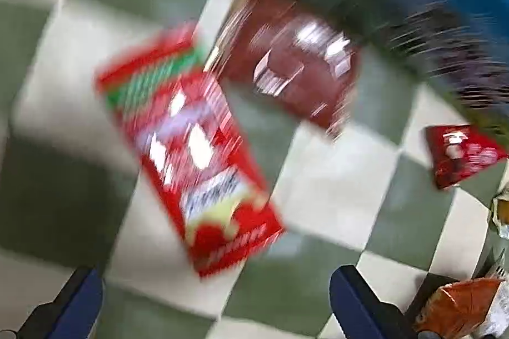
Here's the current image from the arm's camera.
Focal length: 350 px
If the gripper ignored the item closer to the image's bottom edge, which of the dark red packet located at (290, 65) or the long red snack packet located at (190, 154) would it pick?
1. the long red snack packet
2. the dark red packet
2
Which way do you tap the dark red packet located at (290, 65), left or right in this view, to open the gap between it and the long red snack packet located at (190, 154)?
1. right
2. left
1
From the viewpoint of someone looking back toward the camera, is the dark red packet located at (290, 65) left of the long red snack packet located at (190, 154)?
1. no
2. yes
2
Scanning this photo from top to bottom, which do you reach first, the dark red packet located at (290, 65) or the long red snack packet located at (190, 154)?
1. the dark red packet
2. the long red snack packet
1
